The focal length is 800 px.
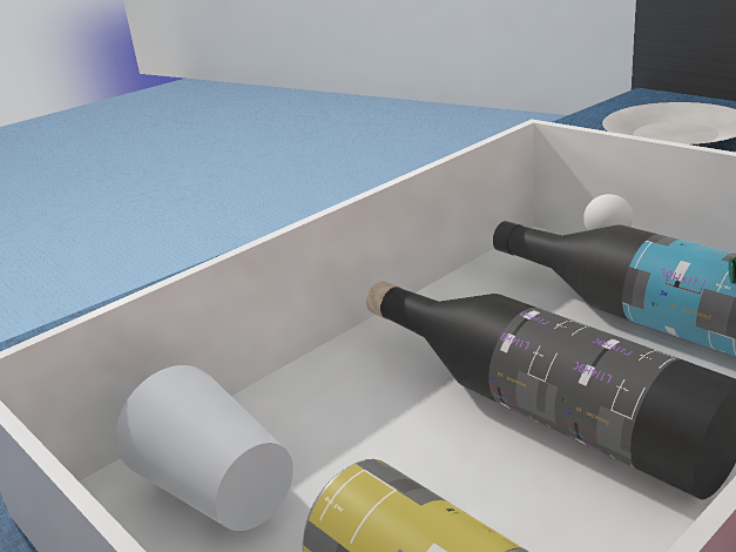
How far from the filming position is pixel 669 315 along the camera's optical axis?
63.2 centimetres

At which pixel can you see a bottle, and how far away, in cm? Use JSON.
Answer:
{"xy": [700, 295], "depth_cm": 61.1}

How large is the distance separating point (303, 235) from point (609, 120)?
0.652m

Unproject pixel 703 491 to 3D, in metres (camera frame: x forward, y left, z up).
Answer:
(0.490, -0.203, -0.130)

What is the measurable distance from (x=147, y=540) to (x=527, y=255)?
42.0cm

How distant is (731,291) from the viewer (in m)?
0.597

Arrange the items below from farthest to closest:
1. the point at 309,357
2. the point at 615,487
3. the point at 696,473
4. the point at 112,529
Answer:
the point at 309,357 > the point at 615,487 > the point at 696,473 > the point at 112,529

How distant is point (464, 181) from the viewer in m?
0.781

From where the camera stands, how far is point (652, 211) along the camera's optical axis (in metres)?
0.772

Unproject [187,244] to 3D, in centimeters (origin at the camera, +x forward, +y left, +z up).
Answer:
(280.3, 64.0, 11.0)

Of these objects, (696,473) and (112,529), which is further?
(696,473)

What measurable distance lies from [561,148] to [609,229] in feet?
0.537

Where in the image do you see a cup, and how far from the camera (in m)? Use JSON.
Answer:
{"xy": [203, 448], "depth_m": 0.481}

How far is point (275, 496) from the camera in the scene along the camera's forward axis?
1.642ft

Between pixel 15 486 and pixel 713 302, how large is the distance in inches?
19.71

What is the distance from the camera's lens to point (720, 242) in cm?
73.4

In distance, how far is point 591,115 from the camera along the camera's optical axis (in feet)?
4.036

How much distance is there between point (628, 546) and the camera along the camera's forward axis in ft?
1.555

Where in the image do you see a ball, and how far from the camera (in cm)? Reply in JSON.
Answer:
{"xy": [608, 213], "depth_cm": 71.6}

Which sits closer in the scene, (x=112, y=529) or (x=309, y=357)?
(x=112, y=529)
